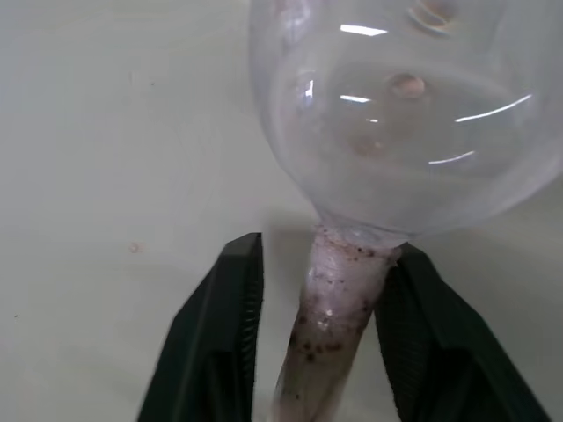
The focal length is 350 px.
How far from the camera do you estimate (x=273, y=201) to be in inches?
4.28

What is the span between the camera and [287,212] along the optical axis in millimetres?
108

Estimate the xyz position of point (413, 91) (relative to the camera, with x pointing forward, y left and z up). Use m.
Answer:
(0.078, -0.031, 0.028)

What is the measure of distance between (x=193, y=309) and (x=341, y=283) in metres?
0.03

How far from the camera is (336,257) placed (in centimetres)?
7.2

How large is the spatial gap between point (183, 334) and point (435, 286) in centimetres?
5.2

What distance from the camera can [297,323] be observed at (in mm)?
80

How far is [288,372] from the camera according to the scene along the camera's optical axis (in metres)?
0.08

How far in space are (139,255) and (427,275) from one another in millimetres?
99

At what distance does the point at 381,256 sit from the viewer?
0.236ft

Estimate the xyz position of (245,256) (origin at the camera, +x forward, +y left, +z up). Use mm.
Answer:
(82, 8, -10)

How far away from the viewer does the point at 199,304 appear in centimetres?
6.9

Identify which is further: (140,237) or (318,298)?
(140,237)

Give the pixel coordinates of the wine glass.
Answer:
[400, 123]

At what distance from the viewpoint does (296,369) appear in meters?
0.08

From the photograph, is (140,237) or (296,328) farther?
(140,237)

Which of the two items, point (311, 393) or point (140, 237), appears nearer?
point (311, 393)
